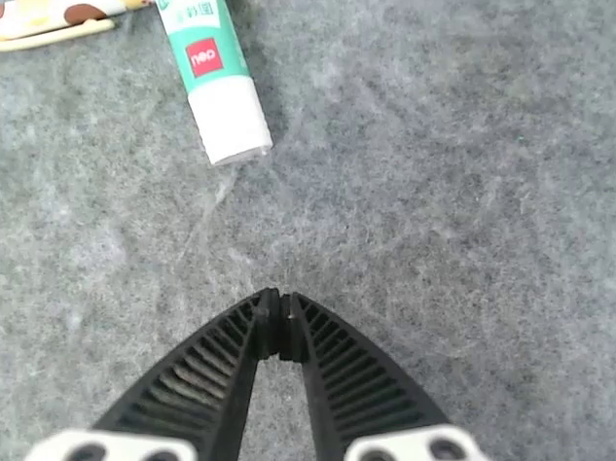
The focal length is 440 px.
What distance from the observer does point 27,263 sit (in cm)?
14.5

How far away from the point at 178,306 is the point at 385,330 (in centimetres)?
6.6

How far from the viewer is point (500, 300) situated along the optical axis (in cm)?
13.6

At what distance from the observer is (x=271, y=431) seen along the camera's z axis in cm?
13.3

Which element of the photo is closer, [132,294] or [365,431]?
[365,431]

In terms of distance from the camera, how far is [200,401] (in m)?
0.089

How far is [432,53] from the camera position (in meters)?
0.150

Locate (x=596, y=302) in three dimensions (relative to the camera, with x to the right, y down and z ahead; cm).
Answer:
(8.9, 2.2, 13.4)

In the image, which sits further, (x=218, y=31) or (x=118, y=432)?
(x=218, y=31)

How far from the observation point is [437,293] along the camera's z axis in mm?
137

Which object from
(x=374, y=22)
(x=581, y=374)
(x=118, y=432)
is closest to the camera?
(x=118, y=432)

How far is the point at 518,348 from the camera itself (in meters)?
0.133

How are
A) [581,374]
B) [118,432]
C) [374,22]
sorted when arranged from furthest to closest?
[374,22], [581,374], [118,432]

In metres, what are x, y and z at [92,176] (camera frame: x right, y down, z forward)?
(-0.071, -0.018, 0.148)

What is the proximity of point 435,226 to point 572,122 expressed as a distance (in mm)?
58

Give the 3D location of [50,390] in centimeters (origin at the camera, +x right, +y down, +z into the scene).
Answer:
(-8.0, 5.0, 13.8)

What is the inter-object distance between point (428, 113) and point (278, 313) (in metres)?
0.082

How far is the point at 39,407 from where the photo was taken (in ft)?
0.451

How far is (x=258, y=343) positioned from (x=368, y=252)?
4.6 centimetres

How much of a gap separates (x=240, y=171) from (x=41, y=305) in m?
0.077

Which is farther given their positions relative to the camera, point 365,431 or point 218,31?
point 218,31

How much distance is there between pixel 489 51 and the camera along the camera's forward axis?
0.488 feet
